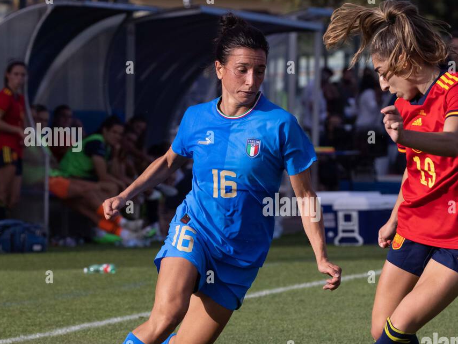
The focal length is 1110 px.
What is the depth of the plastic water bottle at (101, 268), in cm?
1134.4
